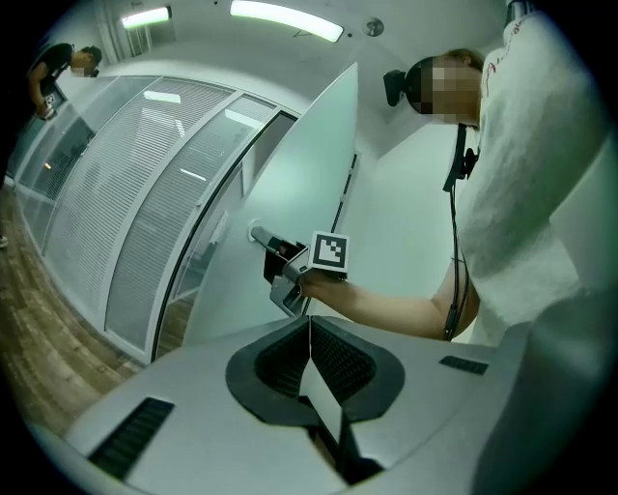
What is the depth value of the surface at 348,233? Roughly 107.2 centimeters.
Work out which of the surface at 442,216 and the surface at 368,212 is closer to the camera. The surface at 442,216.
Taking 180 centimeters as the threshold, is the surface at 237,128 beyond it from the camera? No.
Depth estimate for the surface at 377,185, please. Roughly 120.2 centimeters.
In this picture, how far from the camera is the surface at 248,129? Roughly 89.9 centimeters.
distance from camera to the surface at 266,146? Roughly 95.3 centimeters.
How long would a straight line from the surface at 442,216 to the surface at 377,185 be? Roughly 76.2 centimeters.
What distance is there between the surface at 368,212 and the surface at 348,233? Roughly 29.6 centimeters.
